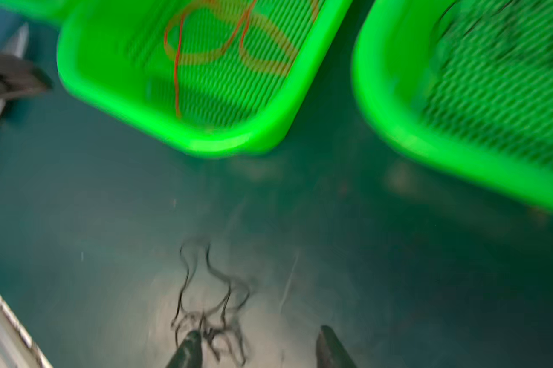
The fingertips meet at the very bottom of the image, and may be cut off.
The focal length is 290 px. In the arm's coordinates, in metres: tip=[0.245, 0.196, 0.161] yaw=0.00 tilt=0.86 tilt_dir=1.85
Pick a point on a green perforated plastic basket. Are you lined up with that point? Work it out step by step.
Green perforated plastic basket: pixel (508, 54)
Where the gripper would land if lowered vertically: (311, 318)
Error right in the picture ≈ 0.175 m
Error up in the picture ≈ 0.192 m
Picture right, in the arm's axes = (cos(yaw), sin(yaw)) = (cos(0.00), sin(0.00)) = (1.000, 0.000)
Picture up, in the arm's axes = (-sin(yaw), cos(yaw)) = (0.000, 1.000)
Move = error right × picture right + error up × picture up = 0.175 × (1.000, 0.000) + 0.192 × (0.000, 1.000) = (0.175, 0.192) m
Target = tip + move = (0.245, 0.196) + (0.175, 0.192) = (0.420, 0.388) m
Length of the move = √(0.175² + 0.192²) = 0.260 m
Lined up (within 0.02 m)? 0.260 ≥ 0.02, so no
